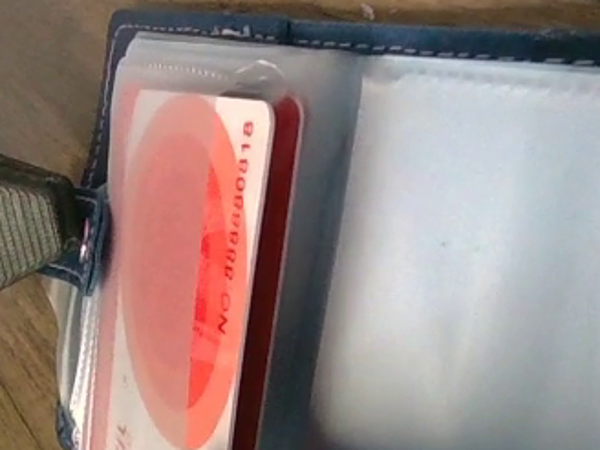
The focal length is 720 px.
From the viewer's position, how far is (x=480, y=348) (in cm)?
8.7

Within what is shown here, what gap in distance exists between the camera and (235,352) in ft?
0.329

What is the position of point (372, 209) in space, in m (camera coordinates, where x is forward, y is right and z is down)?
(0.098, 0.009, -0.002)

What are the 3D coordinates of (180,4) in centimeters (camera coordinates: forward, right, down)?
(14.3, -2.4, -4.4)

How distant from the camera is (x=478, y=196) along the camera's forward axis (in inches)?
3.47

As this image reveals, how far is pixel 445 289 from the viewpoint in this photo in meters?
0.090

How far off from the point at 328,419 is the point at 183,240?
0.035 m

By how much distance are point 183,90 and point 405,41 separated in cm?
3.6

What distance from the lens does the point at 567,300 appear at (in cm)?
8.0

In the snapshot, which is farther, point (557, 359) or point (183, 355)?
point (183, 355)

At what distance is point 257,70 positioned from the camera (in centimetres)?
11.1

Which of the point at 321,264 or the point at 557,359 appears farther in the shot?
the point at 321,264

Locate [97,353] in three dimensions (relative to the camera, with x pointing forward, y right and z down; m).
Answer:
(0.133, -0.039, 0.025)

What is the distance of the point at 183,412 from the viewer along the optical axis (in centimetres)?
10.9

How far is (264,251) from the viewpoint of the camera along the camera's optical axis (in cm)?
10.0

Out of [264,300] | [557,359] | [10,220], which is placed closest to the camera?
[557,359]

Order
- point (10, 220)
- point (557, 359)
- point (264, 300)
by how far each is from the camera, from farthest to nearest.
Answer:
1. point (10, 220)
2. point (264, 300)
3. point (557, 359)

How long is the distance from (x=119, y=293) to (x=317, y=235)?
0.044 meters

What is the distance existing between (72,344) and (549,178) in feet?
0.352

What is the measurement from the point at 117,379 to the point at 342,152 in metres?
0.059

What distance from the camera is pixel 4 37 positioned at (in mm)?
203

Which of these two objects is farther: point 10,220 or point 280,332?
point 10,220

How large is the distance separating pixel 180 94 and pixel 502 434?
68mm
